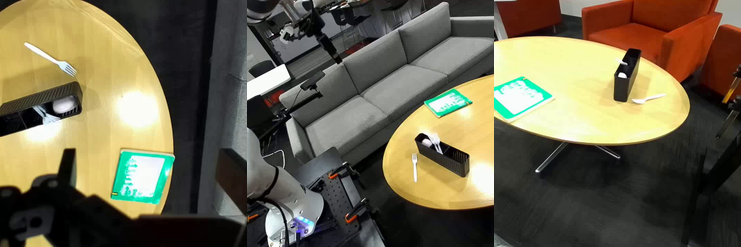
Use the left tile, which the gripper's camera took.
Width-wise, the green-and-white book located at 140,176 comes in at 19.7 centimeters.
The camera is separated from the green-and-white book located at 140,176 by 97.9 centimeters.
